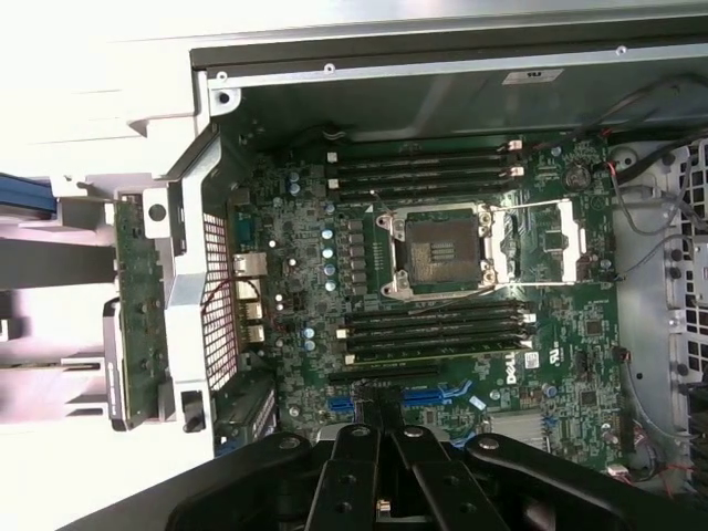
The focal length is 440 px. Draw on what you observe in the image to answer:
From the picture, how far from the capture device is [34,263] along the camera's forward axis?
0.859 ft

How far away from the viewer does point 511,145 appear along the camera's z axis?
335mm

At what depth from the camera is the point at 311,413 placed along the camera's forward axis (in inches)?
14.00

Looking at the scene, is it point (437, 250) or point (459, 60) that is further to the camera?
point (437, 250)

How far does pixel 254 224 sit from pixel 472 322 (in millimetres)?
192

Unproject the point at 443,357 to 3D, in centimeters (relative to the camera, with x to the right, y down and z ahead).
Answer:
(7.2, 7.0, 34.9)

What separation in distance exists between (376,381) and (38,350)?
0.940 feet

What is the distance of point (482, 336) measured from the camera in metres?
0.35

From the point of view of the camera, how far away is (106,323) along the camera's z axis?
11.35 inches

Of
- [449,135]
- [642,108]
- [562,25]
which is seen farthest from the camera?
[449,135]

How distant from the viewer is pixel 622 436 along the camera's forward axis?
1.179 feet

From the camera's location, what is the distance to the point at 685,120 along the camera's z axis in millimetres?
331

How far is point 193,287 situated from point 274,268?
0.14m

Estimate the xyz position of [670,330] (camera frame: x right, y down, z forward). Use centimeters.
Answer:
(27.2, 5.1, 36.8)

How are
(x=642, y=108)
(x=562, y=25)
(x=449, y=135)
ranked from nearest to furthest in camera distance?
(x=562, y=25) → (x=642, y=108) → (x=449, y=135)

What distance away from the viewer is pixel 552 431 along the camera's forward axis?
358 millimetres

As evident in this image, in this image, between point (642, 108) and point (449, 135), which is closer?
point (642, 108)

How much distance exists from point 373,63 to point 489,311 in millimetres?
223

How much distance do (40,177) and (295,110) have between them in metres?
0.20

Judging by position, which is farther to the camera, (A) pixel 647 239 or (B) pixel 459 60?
(A) pixel 647 239

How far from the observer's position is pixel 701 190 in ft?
1.12

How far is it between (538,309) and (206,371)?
0.27m

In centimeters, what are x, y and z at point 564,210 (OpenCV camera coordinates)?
(15.0, -4.3, 30.7)
